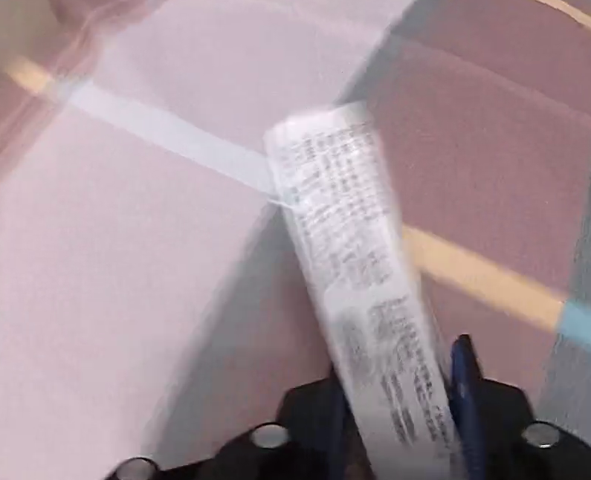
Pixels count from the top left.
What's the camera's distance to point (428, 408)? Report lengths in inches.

4 in

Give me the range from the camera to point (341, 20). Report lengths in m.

0.22 m

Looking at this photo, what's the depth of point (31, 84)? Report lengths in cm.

22 cm

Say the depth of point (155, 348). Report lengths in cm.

16 cm

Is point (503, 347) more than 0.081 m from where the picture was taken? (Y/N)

Y

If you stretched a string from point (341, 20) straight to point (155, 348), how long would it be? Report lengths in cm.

18 cm

